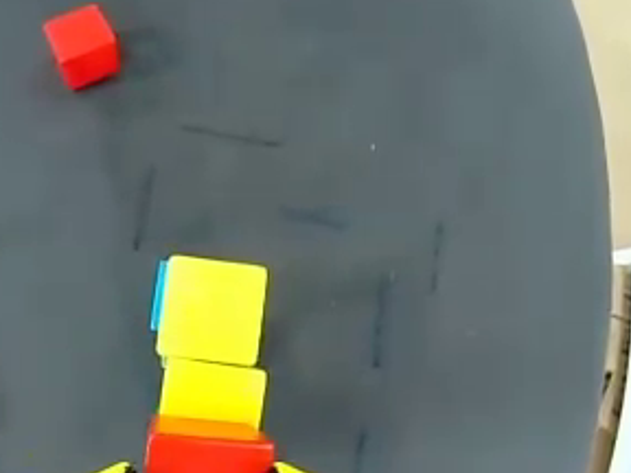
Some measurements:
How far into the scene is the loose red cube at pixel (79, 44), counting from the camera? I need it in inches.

approximately 7.6 in

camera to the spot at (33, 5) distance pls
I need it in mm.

approximately 218 mm

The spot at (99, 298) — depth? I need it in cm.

approximately 20.1 cm

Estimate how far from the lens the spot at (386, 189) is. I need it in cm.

approximately 26.0 cm

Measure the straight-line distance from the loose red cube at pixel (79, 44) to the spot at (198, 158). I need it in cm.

approximately 8.5 cm

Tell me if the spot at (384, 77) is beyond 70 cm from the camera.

no

